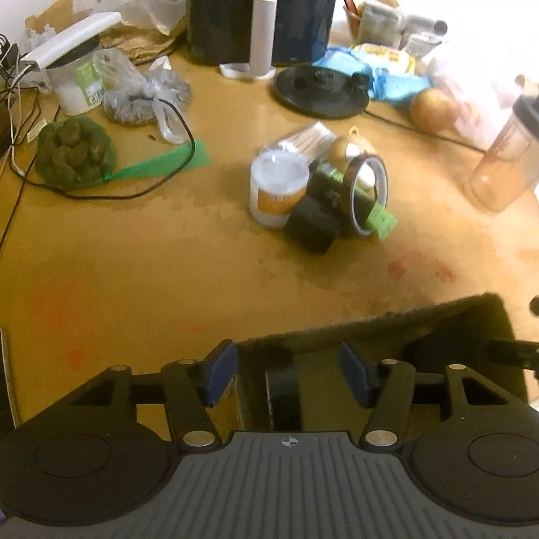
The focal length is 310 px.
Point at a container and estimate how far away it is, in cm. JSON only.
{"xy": [279, 175], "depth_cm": 26.9}
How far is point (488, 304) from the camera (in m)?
0.233
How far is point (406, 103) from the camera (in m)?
0.432
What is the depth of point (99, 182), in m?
0.311
